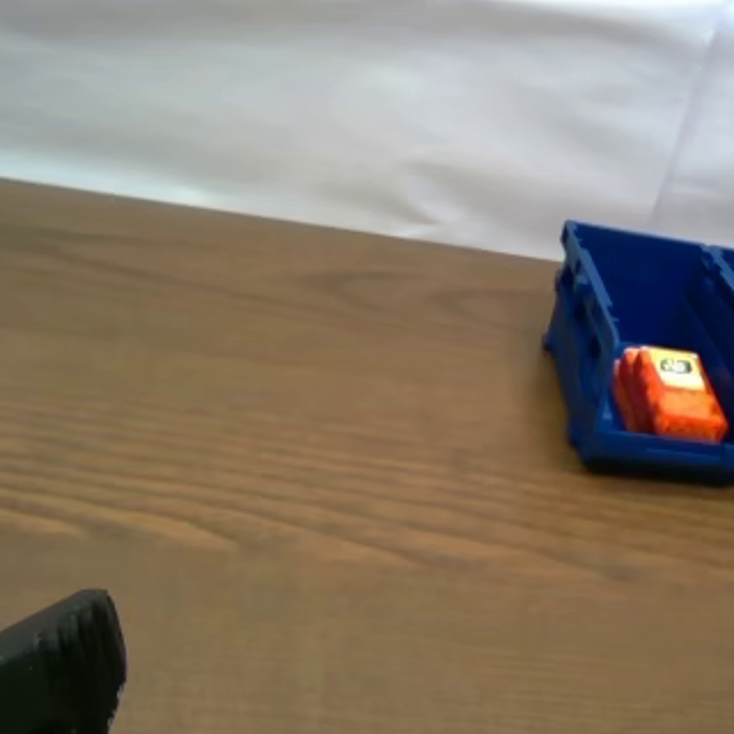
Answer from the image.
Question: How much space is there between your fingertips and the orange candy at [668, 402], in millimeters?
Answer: 311 millimeters.

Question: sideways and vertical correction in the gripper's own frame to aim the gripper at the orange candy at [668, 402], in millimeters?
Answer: 88 millimeters to the right, 115 millimeters down.

